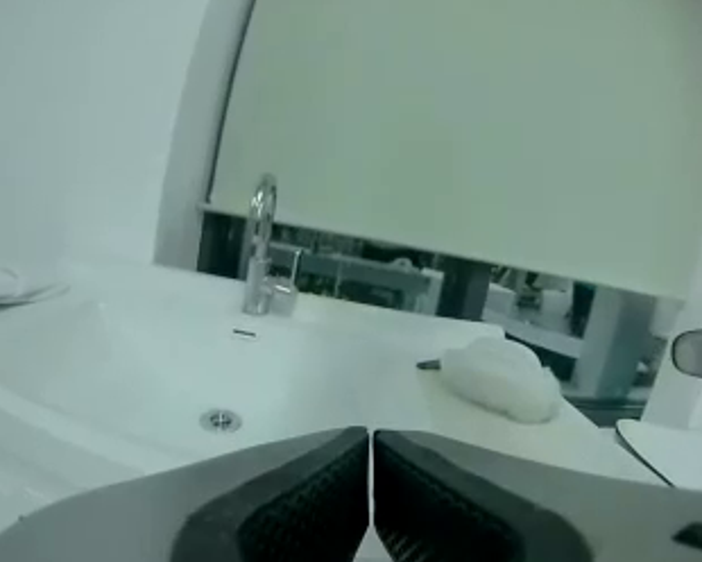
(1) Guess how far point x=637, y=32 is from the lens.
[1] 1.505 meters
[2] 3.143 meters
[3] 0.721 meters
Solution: 3
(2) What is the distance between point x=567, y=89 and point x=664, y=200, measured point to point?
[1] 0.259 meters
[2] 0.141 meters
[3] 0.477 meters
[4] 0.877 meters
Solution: 3
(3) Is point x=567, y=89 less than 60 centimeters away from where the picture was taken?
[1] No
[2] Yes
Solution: 1
